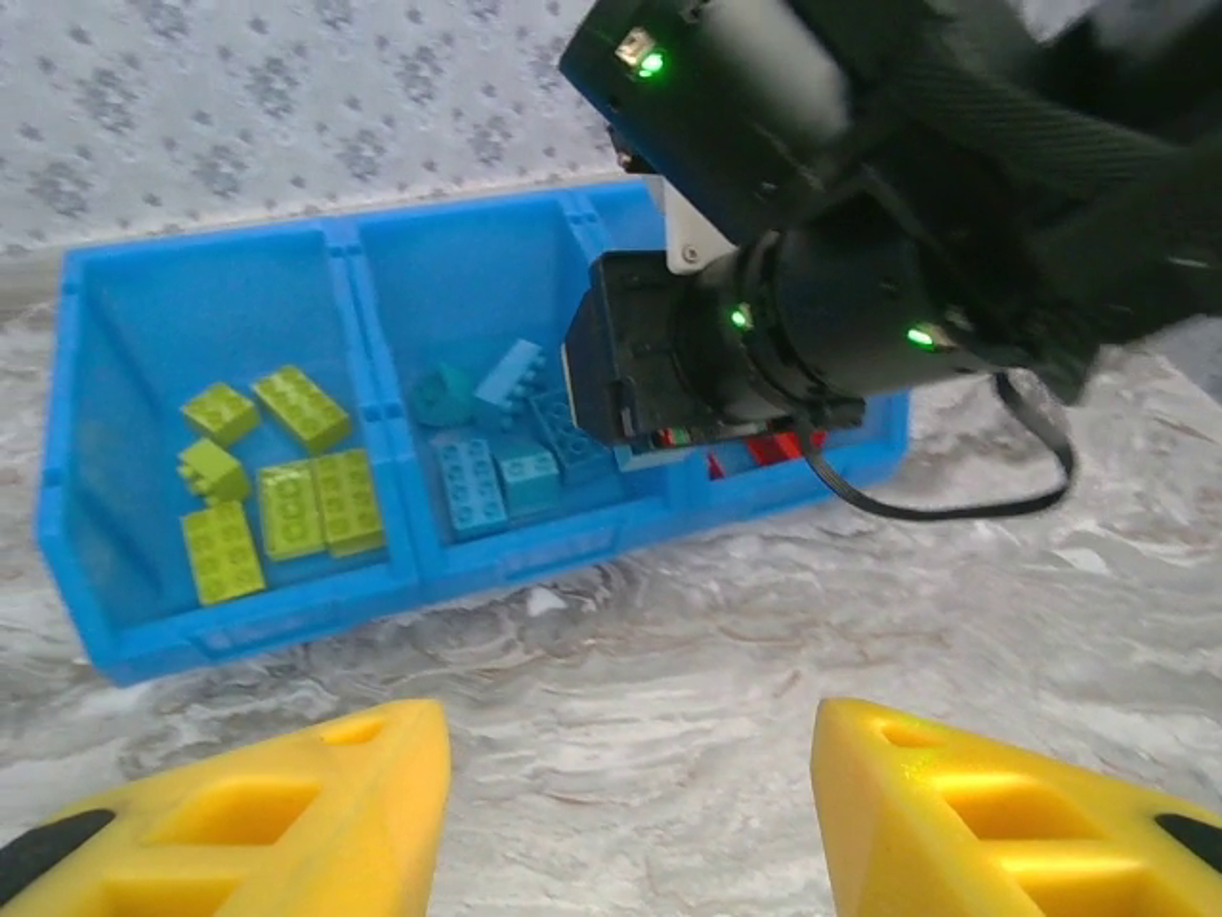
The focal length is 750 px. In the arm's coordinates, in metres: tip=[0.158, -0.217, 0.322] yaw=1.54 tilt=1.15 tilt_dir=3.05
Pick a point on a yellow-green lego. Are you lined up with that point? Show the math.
Yellow-green lego: at (319, 425)
Going straight down, the gripper lands: below the picture
Offset right in the picture ~ -0.163 m
Offset up in the picture ~ 0.291 m
Picture right, in the arm's axes = (cos(yaw), sin(yaw)) = (cos(1.54), sin(1.54)) = (0.031, 1.000)
Picture up, in the arm's axes = (-sin(yaw), cos(yaw)) = (-1.000, 0.031)
Move = offset right * picture right + offset up * picture up = -0.163 * (0.031, 1.000) + 0.291 * (-1.000, 0.031) = (-0.296, -0.154) m
New position = tip + move = (0.158, -0.217) + (-0.296, -0.154) = (-0.138, -0.371) m
Length of the move = sqrt((-0.296)**2 + (-0.154)**2) = 0.334 m
Lined up (within 0.02 m)? 0.334 >= 0.02, so no
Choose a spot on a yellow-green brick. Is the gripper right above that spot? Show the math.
Yellow-green brick: at (291, 520)
Going straight down, the gripper lands: below the picture
Offset right in the picture ~ -0.164 m
Offset up in the picture ~ 0.223 m
Picture right, in the arm's axes = (cos(yaw), sin(yaw)) = (cos(1.54), sin(1.54)) = (0.031, 1.000)
Picture up, in the arm's axes = (-sin(yaw), cos(yaw)) = (-1.000, 0.031)
Move = offset right * picture right + offset up * picture up = -0.164 * (0.031, 1.000) + 0.223 * (-1.000, 0.031) = (-0.228, -0.157) m
New position = tip + move = (0.158, -0.217) + (-0.228, -0.157) = (-0.070, -0.374) m
Length of the move = sqrt((-0.228)**2 + (-0.157)**2) = 0.277 m
Lined up (within 0.02 m)? 0.277 >= 0.02, so no
